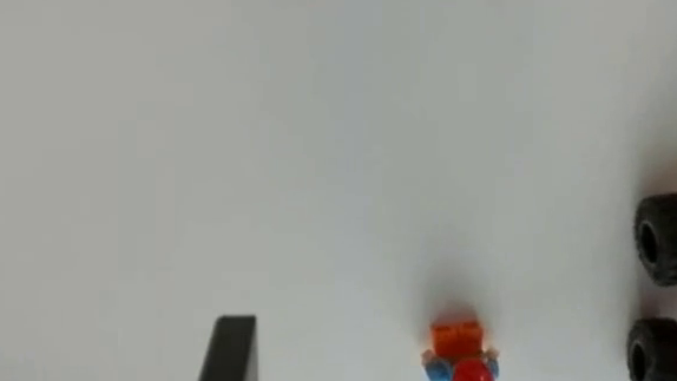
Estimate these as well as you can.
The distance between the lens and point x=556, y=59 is 258 millimeters.
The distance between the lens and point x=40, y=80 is 255 millimeters.
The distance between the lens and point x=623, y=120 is 262 millimeters.
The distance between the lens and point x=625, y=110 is 262 millimeters.
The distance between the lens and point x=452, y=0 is 253 millimeters.
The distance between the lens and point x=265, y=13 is 252 millimeters.
